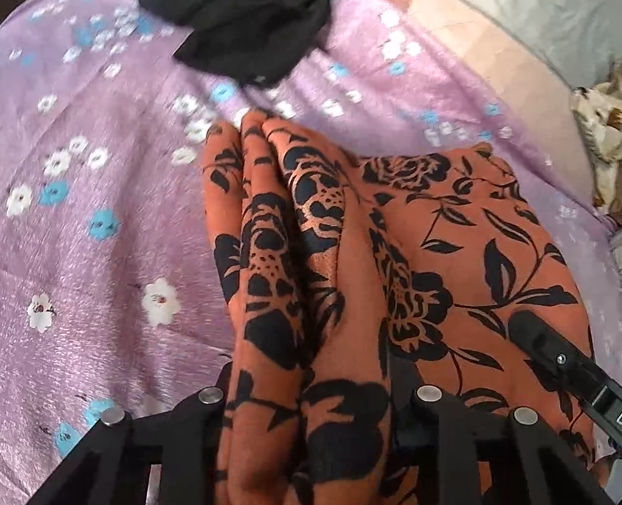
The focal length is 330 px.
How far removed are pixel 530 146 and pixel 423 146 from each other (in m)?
0.272

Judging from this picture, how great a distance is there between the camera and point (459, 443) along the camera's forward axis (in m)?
0.061

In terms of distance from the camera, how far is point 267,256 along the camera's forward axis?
9.6 centimetres

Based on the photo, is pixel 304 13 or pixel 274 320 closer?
pixel 274 320

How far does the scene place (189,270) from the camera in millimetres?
178

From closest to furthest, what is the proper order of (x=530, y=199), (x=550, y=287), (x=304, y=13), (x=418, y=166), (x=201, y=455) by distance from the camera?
1. (x=201, y=455)
2. (x=550, y=287)
3. (x=418, y=166)
4. (x=304, y=13)
5. (x=530, y=199)

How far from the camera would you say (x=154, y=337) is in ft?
0.493

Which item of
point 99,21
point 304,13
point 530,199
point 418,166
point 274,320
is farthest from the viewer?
point 530,199

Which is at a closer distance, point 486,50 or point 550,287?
point 550,287

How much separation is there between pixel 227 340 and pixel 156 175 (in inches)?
4.78

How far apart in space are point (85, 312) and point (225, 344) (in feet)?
0.253

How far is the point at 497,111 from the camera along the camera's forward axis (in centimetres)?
42.6

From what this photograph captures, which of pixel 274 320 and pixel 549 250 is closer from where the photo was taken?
pixel 274 320

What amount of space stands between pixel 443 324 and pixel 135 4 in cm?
51.8

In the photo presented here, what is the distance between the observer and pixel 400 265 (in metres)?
0.164

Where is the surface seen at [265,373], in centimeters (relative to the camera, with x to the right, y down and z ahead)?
(-1.1, 3.0, 7.6)

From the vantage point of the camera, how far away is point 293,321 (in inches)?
3.43

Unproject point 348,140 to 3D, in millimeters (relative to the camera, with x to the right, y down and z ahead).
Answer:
(37, -110, 309)

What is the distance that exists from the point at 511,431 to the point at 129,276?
18.1 centimetres

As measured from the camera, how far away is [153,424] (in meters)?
0.072

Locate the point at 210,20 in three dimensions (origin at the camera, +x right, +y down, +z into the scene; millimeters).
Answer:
(-109, -248, 276)

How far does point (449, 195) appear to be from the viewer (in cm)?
19.8

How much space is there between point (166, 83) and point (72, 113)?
9.5 cm
